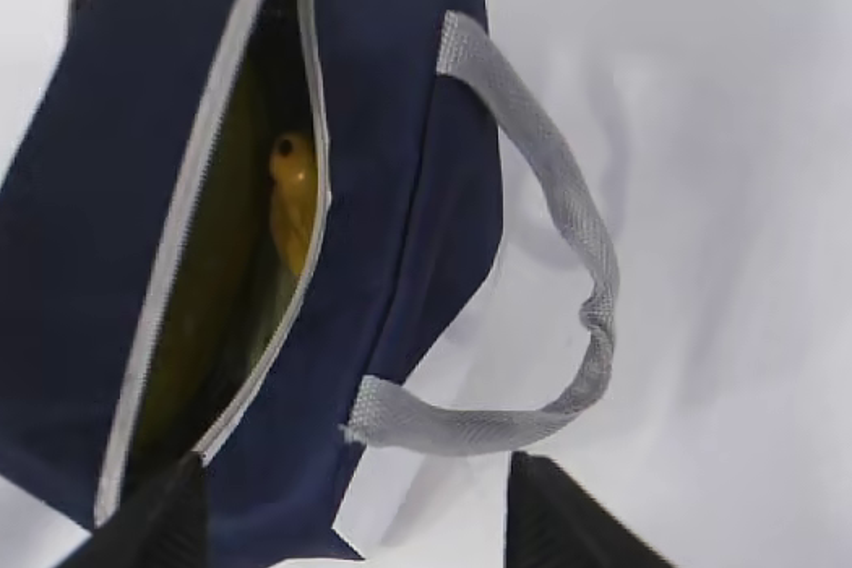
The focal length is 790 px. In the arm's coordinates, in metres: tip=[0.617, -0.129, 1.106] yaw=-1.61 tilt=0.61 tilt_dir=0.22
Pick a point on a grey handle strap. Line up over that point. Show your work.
Grey handle strap: pixel (388, 414)
Where the gripper would land: (439, 481)
Gap right in the image ≈ -0.004 m
Gap up in the image ≈ 0.022 m
Image right, in the arm's axes = (cos(yaw), sin(yaw)) = (cos(-1.61), sin(-1.61)) = (-0.039, -0.999)
Image up, in the arm's axes = (-sin(yaw), cos(yaw)) = (0.999, -0.039)
Move = gap right * image right + gap up * image up = -0.004 * (-0.039, -0.999) + 0.022 * (0.999, -0.039) = (0.022, 0.003) m
Goal = tip + move = (0.617, -0.129) + (0.022, 0.003) = (0.639, -0.126) m
Distance to move = sqrt(0.022^2 + 0.003^2) = 0.022 m
Already lined up (within 0.02 m)? 0.022 >= 0.02, so no
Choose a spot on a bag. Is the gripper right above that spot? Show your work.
Bag: pixel (114, 349)
Where the gripper would land: (439, 481)
Gap right in the image ≈ -0.083 m
Gap up in the image ≈ 0.042 m
Image right, in the arm's axes = (cos(yaw), sin(yaw)) = (cos(-1.61), sin(-1.61)) = (-0.039, -0.999)
Image up, in the arm's axes = (-sin(yaw), cos(yaw)) = (0.999, -0.039)
Move = gap right * image right + gap up * image up = -0.083 * (-0.039, -0.999) + 0.042 * (0.999, -0.039) = (0.045, 0.081) m
Goal = tip + move = (0.617, -0.129) + (0.045, 0.081) = (0.662, -0.048) m
Distance to move = sqrt(0.045^2 + 0.081^2) = 0.093 m
Lined up (within 0.02 m)? 0.093 >= 0.02, so no
